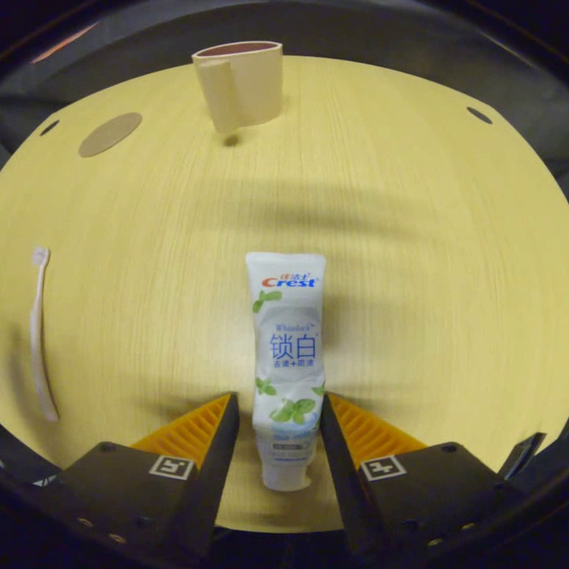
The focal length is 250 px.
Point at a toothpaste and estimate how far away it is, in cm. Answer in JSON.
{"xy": [286, 363], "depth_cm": 11.3}
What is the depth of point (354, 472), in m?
0.062
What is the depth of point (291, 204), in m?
0.164
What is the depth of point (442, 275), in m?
0.151
